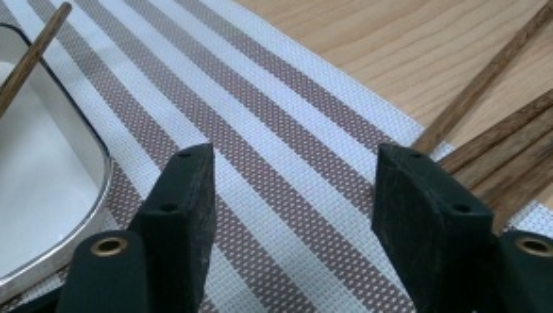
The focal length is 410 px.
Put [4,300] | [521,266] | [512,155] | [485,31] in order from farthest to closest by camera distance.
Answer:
[485,31]
[512,155]
[4,300]
[521,266]

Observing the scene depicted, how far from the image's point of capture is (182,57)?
0.657 feet

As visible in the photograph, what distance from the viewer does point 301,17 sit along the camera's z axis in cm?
22.3

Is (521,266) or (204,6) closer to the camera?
(521,266)

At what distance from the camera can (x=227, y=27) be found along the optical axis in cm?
21.8

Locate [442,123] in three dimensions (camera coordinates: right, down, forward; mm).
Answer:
(66, -13, 166)

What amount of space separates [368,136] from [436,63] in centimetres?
6.1

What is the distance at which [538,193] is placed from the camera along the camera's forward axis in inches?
5.72

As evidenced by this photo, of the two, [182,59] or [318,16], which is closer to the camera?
[182,59]

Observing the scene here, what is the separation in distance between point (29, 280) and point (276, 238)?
7.3cm

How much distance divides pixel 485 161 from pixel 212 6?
164 millimetres

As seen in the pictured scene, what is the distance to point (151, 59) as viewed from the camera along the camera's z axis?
0.199 meters

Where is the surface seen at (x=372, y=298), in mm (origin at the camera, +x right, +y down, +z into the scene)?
(28, 41, 121)

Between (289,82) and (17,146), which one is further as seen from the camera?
(289,82)

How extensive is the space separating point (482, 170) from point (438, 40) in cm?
8.8

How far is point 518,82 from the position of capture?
0.185m

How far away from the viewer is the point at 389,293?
0.399 feet

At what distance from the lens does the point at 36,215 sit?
0.136 metres

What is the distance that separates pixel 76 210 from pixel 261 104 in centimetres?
8.4

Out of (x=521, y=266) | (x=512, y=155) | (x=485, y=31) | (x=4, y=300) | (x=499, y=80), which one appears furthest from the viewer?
(x=485, y=31)

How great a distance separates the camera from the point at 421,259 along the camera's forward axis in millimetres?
80

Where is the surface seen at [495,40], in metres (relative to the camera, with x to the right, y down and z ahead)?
(0.108, -0.057, 0.207)

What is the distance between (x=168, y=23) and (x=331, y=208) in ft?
0.469
